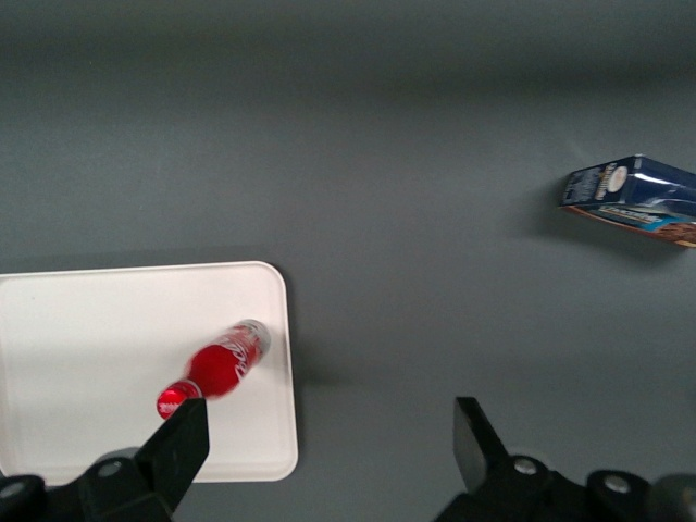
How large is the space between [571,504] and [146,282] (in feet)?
1.64

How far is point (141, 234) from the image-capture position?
48.9 centimetres

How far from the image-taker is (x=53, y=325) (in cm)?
50.2

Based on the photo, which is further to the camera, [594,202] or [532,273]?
[532,273]

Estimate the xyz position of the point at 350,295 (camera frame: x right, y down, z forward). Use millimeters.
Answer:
(-3, 39, 486)

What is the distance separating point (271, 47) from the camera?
466mm

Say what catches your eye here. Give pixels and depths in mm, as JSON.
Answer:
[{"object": "coke bottle", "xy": [223, 364], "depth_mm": 376}, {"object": "pale tray", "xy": [98, 338], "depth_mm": 501}]

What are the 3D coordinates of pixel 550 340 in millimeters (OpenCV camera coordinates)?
(228, 92, 482)

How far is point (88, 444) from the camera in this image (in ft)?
1.68

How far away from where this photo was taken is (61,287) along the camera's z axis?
49.8 cm

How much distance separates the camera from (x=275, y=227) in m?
0.48

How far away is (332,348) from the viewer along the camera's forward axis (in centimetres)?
49.2

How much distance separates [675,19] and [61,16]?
2.225 feet

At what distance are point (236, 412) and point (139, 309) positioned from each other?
16.9cm

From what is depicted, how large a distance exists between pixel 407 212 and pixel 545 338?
216 mm

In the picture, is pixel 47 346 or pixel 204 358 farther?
pixel 47 346

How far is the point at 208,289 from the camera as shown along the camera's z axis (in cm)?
49.1

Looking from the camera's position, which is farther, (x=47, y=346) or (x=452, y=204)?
(x=47, y=346)
